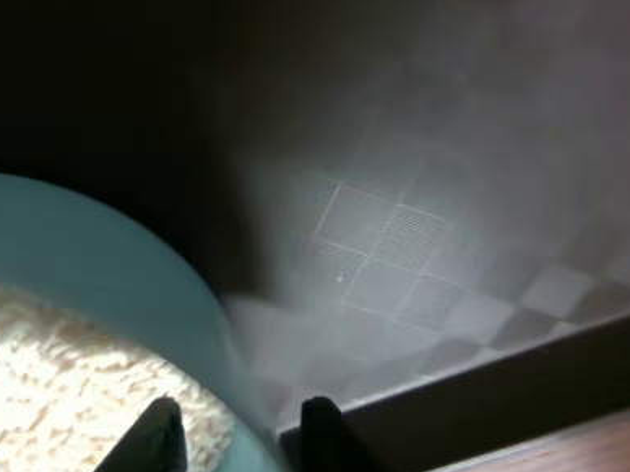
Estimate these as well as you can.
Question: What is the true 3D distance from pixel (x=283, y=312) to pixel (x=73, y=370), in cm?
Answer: About 4 centimeters.

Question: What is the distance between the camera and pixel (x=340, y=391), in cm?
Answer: About 13 centimeters.

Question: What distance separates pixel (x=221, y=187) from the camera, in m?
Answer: About 0.10 meters.

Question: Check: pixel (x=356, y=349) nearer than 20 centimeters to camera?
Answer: Yes.

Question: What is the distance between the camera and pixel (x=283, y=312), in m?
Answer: About 0.11 meters.

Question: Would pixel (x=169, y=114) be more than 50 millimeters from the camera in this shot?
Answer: Yes.

